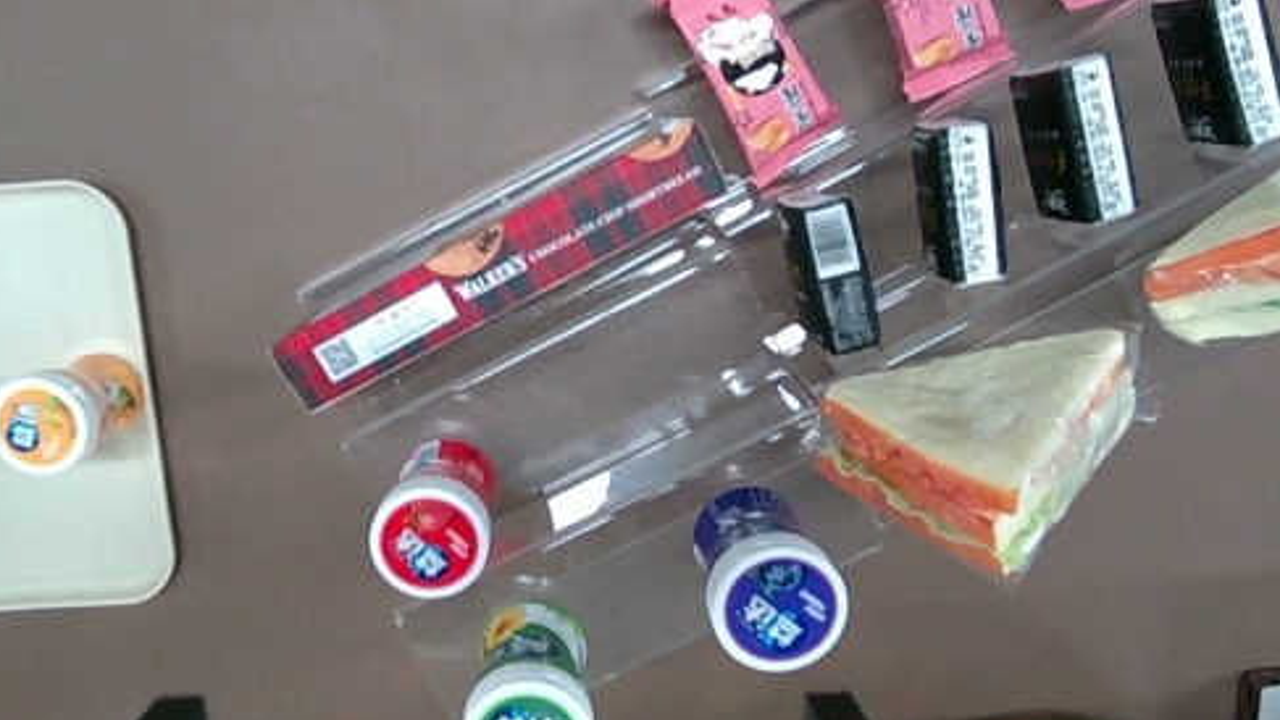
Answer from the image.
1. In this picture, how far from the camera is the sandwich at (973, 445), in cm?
38.8
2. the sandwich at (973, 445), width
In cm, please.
12.0
